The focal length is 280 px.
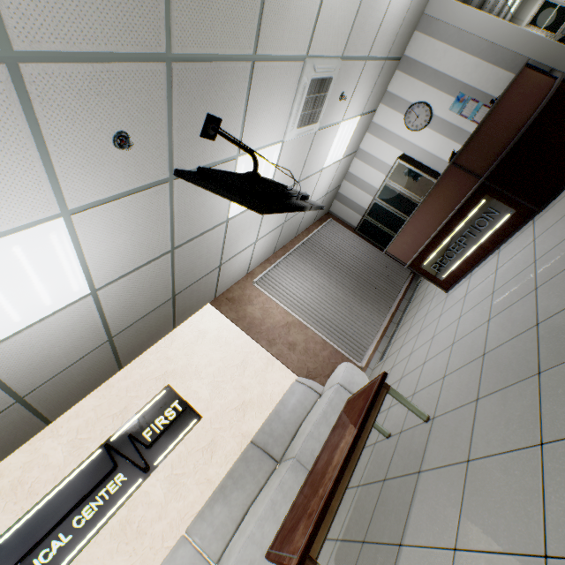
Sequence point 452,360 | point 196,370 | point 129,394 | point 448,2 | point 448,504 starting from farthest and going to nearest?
point 448,2 > point 196,370 > point 129,394 > point 452,360 > point 448,504

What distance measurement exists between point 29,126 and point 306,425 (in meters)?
4.08

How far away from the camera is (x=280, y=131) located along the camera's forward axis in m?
3.91

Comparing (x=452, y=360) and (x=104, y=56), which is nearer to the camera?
(x=104, y=56)

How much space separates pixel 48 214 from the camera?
2.08m

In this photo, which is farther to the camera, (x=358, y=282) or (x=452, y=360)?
(x=358, y=282)

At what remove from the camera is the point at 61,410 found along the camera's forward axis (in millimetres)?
3717

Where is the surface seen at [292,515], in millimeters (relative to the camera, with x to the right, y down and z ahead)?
(81, 1866, 2266)

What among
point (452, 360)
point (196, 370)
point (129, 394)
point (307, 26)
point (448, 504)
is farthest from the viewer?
point (196, 370)

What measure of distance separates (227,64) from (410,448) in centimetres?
380

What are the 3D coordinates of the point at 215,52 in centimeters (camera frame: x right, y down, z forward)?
(-56, -194, 239)

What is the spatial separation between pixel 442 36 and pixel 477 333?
6.03 metres

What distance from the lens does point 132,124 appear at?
2.18 metres

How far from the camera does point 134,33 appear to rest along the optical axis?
183 cm

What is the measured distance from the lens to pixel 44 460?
3.49 meters

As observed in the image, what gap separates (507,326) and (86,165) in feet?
11.8

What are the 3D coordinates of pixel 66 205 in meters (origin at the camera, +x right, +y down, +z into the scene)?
(-1.65, -0.59, 2.16)

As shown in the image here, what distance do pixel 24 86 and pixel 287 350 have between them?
472 cm

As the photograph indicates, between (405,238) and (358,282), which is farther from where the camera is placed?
(358,282)

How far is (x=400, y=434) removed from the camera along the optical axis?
2822 millimetres

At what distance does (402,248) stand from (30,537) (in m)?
5.90

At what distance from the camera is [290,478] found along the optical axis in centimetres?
328

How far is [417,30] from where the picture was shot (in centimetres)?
564
